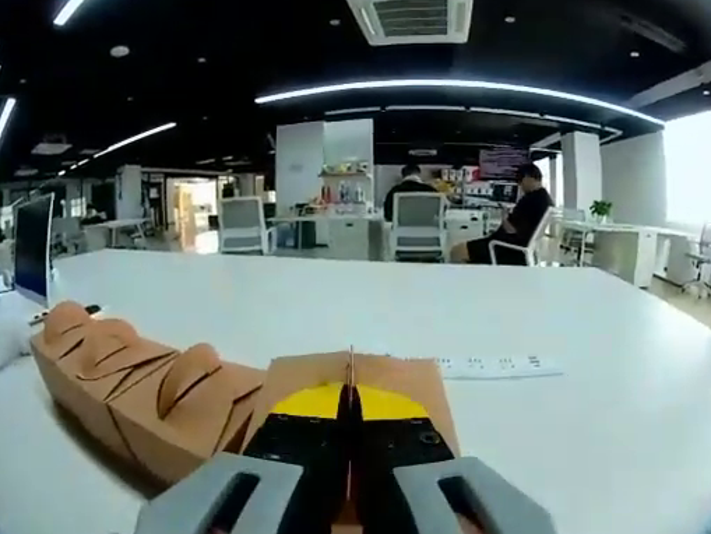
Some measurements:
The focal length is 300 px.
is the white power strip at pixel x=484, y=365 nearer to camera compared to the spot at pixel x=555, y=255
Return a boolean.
true
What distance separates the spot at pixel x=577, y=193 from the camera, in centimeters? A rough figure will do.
426
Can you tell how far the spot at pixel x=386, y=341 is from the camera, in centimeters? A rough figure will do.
42
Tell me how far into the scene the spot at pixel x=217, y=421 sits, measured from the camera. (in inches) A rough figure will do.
5
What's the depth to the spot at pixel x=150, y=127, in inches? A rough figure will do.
143
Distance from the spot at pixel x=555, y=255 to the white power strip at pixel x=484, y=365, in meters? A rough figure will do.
4.41
